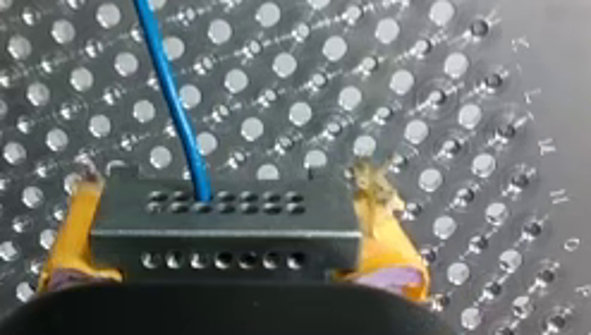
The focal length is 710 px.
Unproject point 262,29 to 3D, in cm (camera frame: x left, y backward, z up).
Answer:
(1.3, -27.6, 5.3)

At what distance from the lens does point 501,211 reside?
28.8 centimetres

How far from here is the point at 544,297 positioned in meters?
0.296

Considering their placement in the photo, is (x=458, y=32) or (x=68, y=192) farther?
(x=68, y=192)

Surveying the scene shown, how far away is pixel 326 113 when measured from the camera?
28.2cm

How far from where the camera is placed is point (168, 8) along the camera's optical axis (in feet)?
0.903

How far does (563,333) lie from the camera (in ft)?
0.982

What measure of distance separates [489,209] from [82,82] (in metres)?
0.169

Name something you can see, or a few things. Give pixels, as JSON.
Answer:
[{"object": "connector", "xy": [221, 228]}]

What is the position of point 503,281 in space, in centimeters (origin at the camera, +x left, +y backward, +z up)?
(-8.2, -29.5, -4.5)

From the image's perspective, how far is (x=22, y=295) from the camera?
31.1cm

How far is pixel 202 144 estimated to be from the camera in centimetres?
28.8

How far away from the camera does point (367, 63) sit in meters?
0.278

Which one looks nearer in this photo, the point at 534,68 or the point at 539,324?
the point at 534,68

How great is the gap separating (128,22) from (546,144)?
0.547 feet

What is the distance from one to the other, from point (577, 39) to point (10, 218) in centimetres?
23.7

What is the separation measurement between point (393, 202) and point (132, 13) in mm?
125
